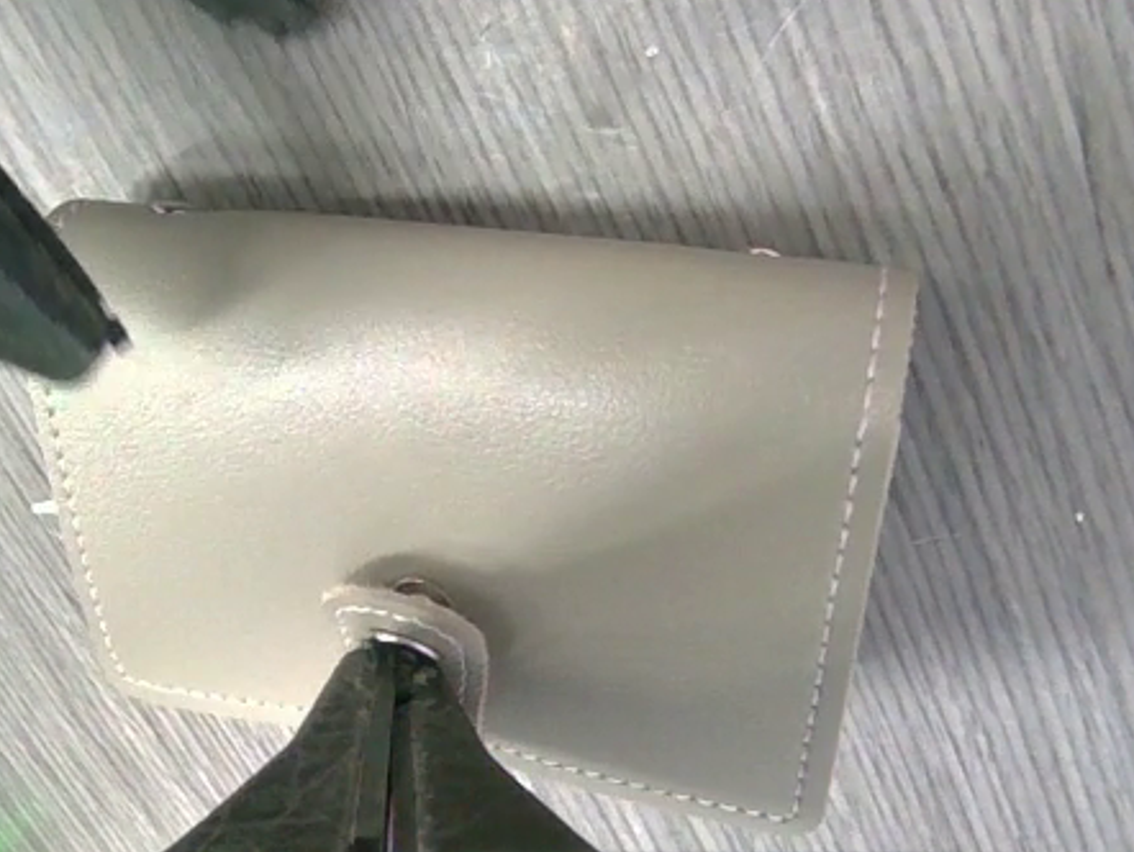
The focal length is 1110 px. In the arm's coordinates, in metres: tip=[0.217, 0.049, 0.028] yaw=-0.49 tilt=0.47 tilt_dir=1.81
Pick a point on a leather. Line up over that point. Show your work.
Leather: at (560, 422)
Going straight down, the gripper lands at: (448, 588)
Error right in the picture ≈ 0.020 m
Error up in the picture ≈ 0.041 m
Picture right, in the arm's axes = (cos(yaw), sin(yaw)) = (cos(-0.49), sin(-0.49)) = (0.882, -0.471)
Picture up, in the arm's axes = (-sin(yaw), cos(yaw)) = (0.471, 0.882)
Move = error right * picture right + error up * picture up = 0.020 * (0.882, -0.471) + 0.041 * (0.471, 0.882) = (0.037, 0.027) m
Target = tip + move = (0.217, 0.049) + (0.037, 0.027) = (0.254, 0.076) m
Length of the move = sqrt(0.037^2 + 0.027^2) = 0.046 m
Lined up before moving (within 0.02 m)? 0.046 >= 0.02, so no
